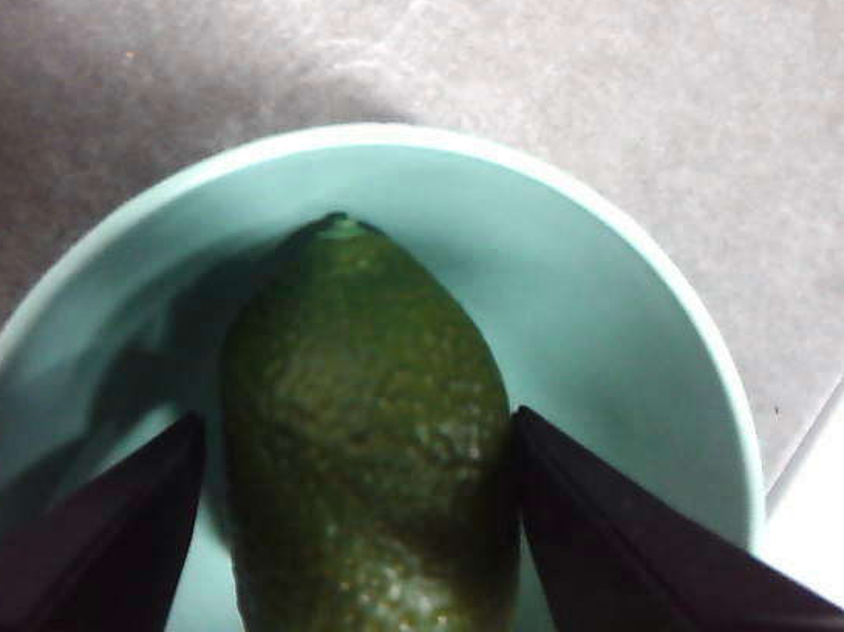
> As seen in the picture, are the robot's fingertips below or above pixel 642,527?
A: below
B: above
B
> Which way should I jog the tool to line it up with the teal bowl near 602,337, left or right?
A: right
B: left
A
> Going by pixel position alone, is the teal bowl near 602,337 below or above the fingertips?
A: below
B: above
B
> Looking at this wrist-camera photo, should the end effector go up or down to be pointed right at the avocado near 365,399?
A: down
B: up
B
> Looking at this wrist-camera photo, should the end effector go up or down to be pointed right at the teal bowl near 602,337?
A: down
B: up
B
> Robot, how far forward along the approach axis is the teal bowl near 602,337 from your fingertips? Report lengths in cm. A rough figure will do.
1 cm
